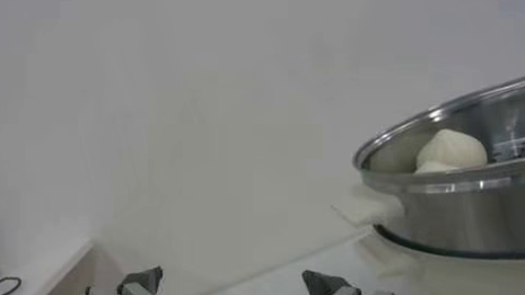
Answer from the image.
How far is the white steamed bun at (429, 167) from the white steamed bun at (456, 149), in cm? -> 3.5 centimetres
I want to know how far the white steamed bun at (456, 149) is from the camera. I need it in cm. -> 42.8 centimetres
